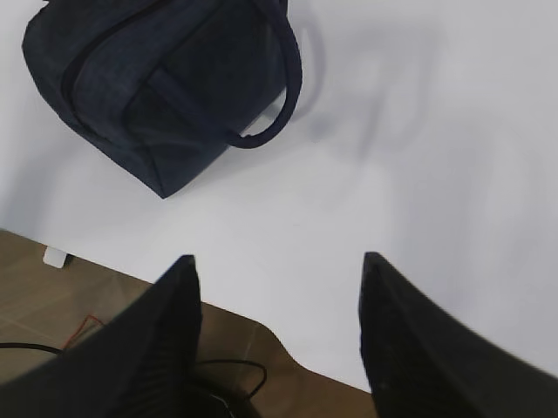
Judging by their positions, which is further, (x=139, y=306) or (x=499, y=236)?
(x=499, y=236)

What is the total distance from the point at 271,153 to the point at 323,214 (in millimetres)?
93

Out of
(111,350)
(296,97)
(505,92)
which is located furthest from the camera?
(505,92)

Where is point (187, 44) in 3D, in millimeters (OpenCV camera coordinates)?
(-75, -118, 342)

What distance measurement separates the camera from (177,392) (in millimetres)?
98

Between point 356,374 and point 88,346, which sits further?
point 356,374

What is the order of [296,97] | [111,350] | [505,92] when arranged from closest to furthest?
[111,350] → [296,97] → [505,92]

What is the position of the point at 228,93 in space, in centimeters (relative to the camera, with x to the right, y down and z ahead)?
(-4.8, -9.2, 39.3)

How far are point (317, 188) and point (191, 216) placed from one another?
14.3 cm

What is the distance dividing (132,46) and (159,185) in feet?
0.512

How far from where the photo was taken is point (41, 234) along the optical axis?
467 mm

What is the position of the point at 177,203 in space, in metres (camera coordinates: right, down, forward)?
(-0.115, 0.011, 0.474)

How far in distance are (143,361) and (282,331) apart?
36.9cm

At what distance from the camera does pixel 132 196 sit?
0.478 metres

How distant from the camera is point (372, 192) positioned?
471mm

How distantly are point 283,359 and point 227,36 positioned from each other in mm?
1052

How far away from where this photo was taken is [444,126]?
0.495m

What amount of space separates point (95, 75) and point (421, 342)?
0.324 m

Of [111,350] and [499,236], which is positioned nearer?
[111,350]

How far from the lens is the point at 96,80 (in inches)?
12.93

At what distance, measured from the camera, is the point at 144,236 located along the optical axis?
1.518ft

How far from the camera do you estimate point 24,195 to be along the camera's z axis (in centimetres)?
48.2

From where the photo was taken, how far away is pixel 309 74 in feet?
1.720
